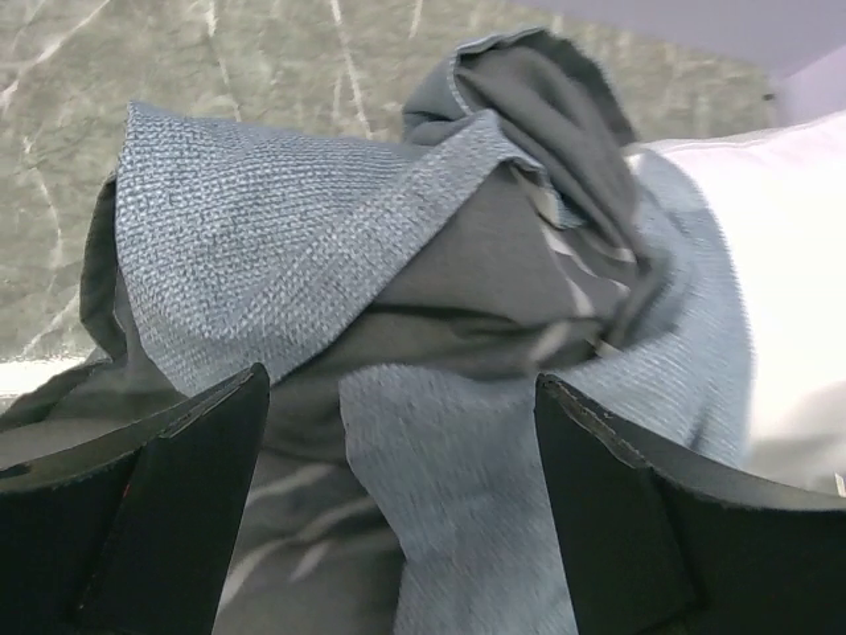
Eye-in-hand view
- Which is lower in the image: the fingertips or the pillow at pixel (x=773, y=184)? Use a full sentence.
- In the image, the fingertips appear lower than the pillow at pixel (x=773, y=184).
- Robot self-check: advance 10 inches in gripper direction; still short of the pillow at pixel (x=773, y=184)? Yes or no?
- No.
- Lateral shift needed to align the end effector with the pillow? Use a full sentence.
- To line the gripper up with the pillow, it needs to move 8.6 inches right.
